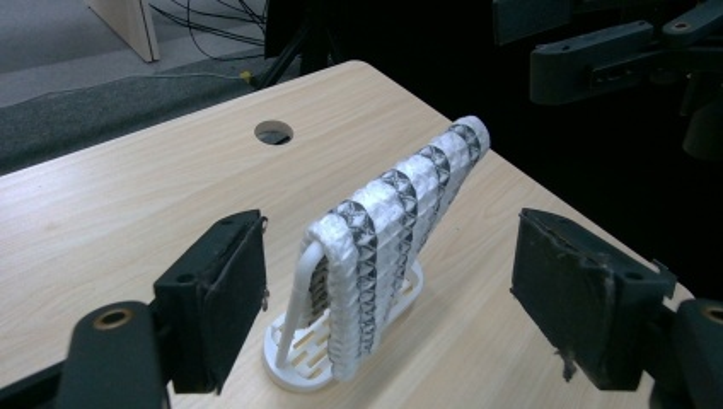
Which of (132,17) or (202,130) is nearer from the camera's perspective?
(202,130)

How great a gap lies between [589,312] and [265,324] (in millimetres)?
292

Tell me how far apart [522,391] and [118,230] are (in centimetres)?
40.0

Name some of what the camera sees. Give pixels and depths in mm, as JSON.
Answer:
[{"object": "draped cloth", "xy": [387, 230], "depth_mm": 177}]

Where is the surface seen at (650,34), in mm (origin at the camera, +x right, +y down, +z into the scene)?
(110, -65, 140)

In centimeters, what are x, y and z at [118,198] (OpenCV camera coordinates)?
(-24.3, -0.6, 36.7)

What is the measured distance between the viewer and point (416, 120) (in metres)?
0.565

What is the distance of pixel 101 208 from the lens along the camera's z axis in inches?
13.98

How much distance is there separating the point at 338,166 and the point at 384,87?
21.0cm

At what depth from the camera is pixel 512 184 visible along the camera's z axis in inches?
20.27

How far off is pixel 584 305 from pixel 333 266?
10.4 centimetres

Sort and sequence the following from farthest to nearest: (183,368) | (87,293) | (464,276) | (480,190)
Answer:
1. (480,190)
2. (464,276)
3. (87,293)
4. (183,368)

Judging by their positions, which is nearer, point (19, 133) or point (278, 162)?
point (278, 162)

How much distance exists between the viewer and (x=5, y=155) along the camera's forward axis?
108.2cm

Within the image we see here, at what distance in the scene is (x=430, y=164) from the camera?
19.8 centimetres

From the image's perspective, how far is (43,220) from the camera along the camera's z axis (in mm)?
335

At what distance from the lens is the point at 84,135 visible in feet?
3.914

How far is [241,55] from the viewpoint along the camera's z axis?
166.5 centimetres
